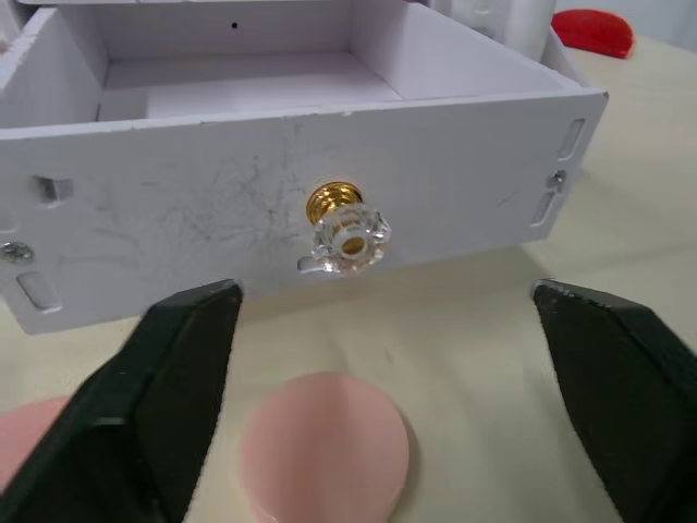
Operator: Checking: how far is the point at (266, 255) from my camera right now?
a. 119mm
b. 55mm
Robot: a.
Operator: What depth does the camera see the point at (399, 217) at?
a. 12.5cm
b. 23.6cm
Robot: a.
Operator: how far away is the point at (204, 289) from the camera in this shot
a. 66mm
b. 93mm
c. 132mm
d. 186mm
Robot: b.
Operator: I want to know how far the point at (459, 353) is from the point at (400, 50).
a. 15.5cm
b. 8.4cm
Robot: a.
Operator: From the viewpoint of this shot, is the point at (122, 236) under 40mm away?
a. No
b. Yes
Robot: a.
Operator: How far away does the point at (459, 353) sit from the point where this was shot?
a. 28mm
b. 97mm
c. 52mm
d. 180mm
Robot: d.
